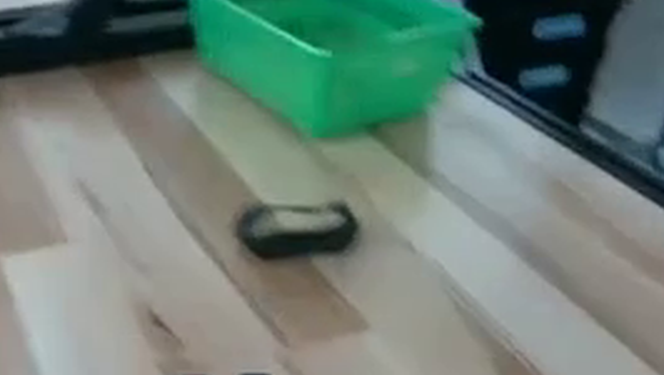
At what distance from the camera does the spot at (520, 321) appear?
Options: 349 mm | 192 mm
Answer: 349 mm
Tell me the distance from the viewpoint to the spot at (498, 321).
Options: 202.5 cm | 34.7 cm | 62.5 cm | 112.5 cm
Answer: 34.7 cm
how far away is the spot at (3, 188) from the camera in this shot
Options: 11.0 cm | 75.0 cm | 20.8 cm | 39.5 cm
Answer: 39.5 cm
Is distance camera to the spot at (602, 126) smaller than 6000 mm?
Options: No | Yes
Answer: Yes
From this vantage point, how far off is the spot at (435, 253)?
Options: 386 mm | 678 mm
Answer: 386 mm
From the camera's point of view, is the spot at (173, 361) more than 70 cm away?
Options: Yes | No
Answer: No
